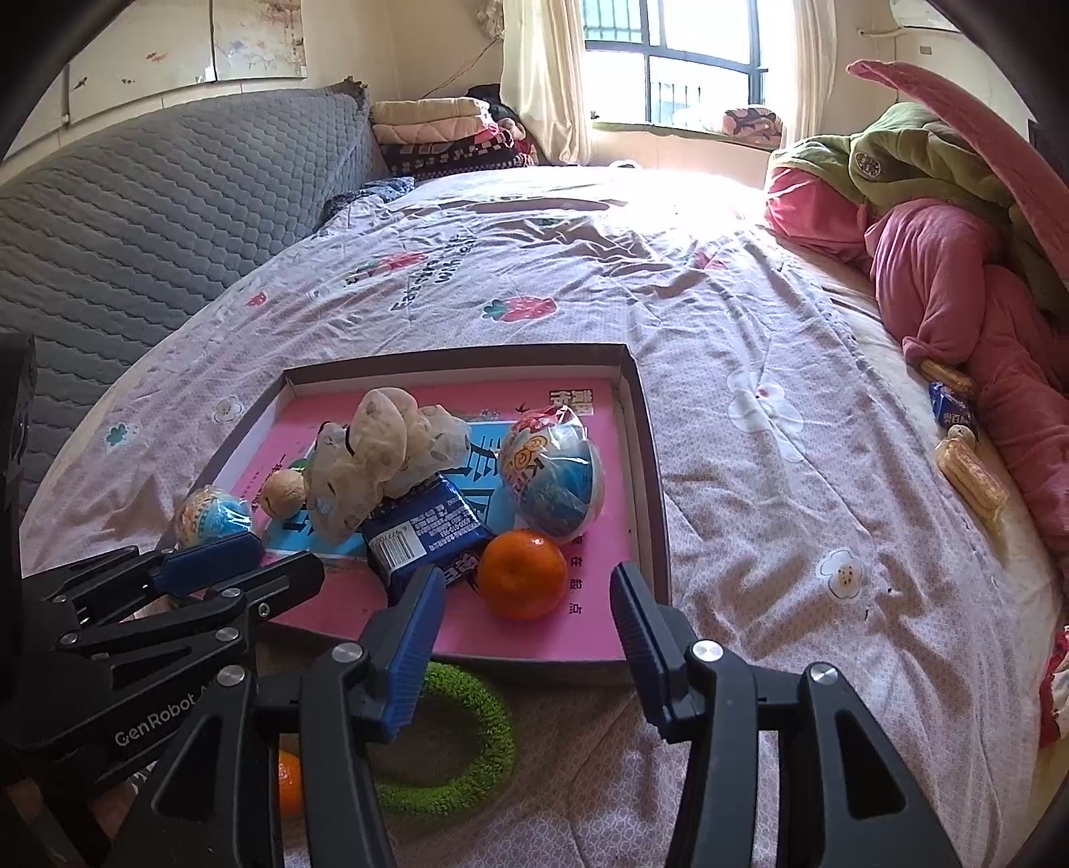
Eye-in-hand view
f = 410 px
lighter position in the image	Not found
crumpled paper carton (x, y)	No crumpled paper carton visible
